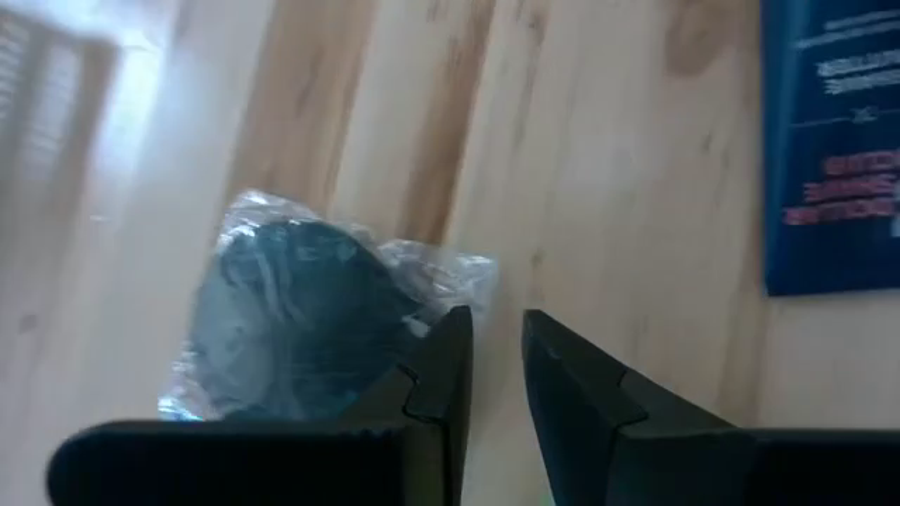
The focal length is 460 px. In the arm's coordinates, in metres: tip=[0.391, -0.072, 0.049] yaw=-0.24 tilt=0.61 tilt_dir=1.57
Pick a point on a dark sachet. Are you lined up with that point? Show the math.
Dark sachet: pixel (830, 37)
Where the gripper would land if lowered vertically: (504, 344)
Gap right in the picture ≈ 0.086 m
Gap up in the picture ≈ 0.074 m
Picture right, in the arm's axes = (cos(yaw), sin(yaw)) = (cos(-0.24), sin(-0.24)) = (0.971, -0.238)
Picture up, in the arm's axes = (-sin(yaw), cos(yaw)) = (0.238, 0.971)
Move = gap right · picture right + gap up · picture up = 0.086 · (0.971, -0.238) + 0.074 · (0.238, 0.971) = (0.101, 0.051) m
Target = tip + move = (0.391, -0.072) + (0.101, 0.051) = (0.492, -0.021) m
Length of the move = √(0.101² + 0.051²) = 0.113 m
Lined up (within 0.02 m)? 0.113 ≥ 0.02, so no
